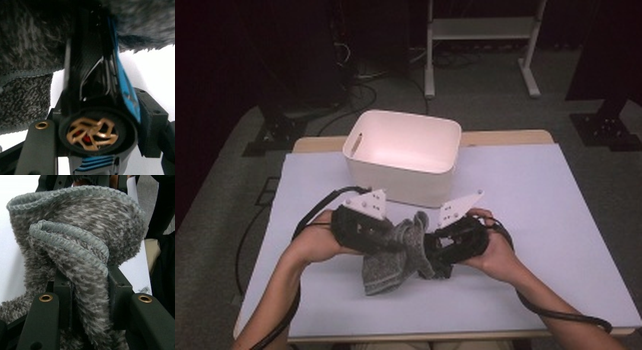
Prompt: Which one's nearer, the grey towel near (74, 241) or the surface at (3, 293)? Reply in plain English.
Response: The grey towel near (74, 241), by the look of it.

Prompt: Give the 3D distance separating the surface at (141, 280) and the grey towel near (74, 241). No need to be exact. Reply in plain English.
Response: approx 8 inches

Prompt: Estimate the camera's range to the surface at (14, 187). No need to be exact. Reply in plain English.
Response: Close to 13 inches.

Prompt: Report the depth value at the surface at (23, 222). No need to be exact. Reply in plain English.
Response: The surface at (23, 222) sits about 4 inches away.

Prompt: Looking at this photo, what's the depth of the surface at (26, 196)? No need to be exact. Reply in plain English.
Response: Somewhere near 4 inches.

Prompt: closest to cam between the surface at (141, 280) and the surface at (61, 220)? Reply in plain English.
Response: Closer: the surface at (61, 220)

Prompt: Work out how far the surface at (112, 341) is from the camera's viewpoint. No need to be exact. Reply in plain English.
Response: 3 inches from the camera.

